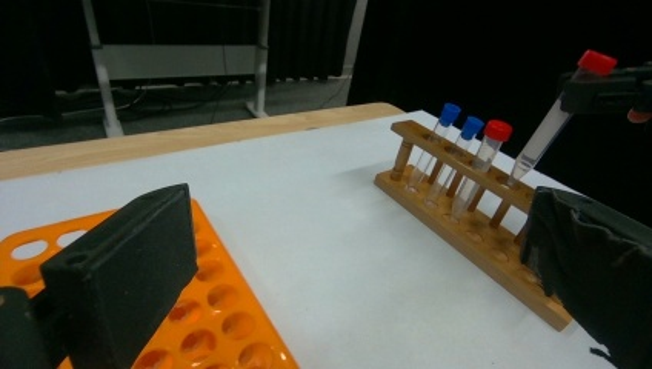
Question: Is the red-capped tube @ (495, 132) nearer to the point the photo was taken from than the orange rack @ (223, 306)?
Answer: No

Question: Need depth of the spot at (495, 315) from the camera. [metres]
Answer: I'd say 0.287 m.

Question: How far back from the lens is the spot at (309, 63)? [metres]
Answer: That's 2.551 m.

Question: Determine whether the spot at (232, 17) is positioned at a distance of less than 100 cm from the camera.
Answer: No

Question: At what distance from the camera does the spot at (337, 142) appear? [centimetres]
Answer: Its depth is about 50.5 cm.

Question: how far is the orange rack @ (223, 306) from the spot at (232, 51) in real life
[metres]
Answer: About 1.770 m, straight-line.

